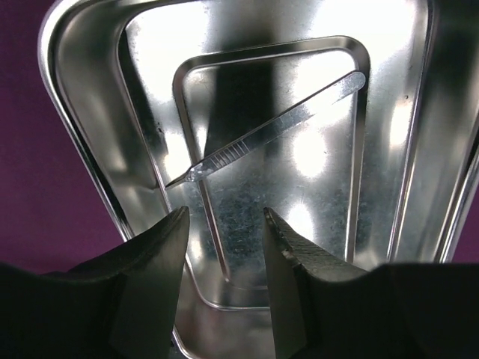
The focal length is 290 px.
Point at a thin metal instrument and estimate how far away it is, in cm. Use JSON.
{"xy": [349, 84], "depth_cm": 14.0}
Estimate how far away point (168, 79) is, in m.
0.146
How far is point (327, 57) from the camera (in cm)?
13.4
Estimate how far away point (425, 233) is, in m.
0.145
